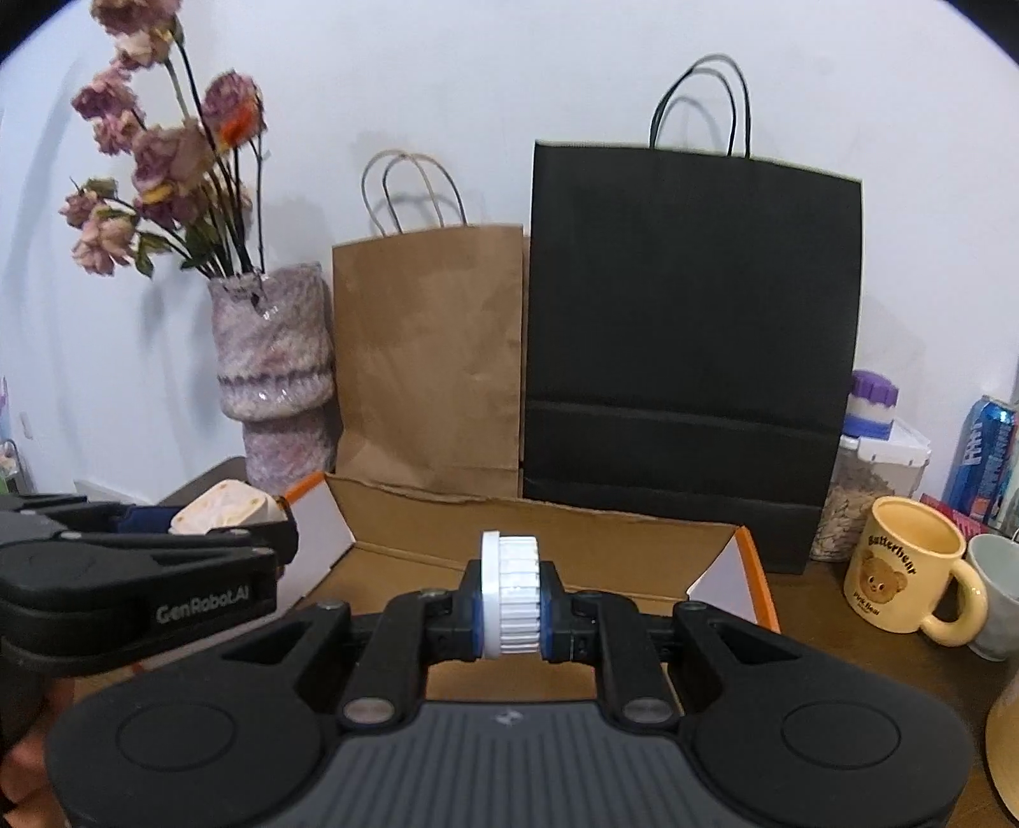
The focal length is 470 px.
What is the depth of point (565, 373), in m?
0.355
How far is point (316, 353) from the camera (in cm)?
45.0
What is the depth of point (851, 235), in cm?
25.1
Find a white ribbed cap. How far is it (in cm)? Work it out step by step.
Pixel: (511, 582)
Endpoints: (482, 594), (539, 594)
Apparent size = 539 - 482 = 57 px
True size ≈ 1.4 cm
Depth = focal length × true size / apparent size = 470 × 1.4 / 57 = 11.5 cm
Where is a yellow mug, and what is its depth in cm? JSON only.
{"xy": [907, 556], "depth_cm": 25.3}
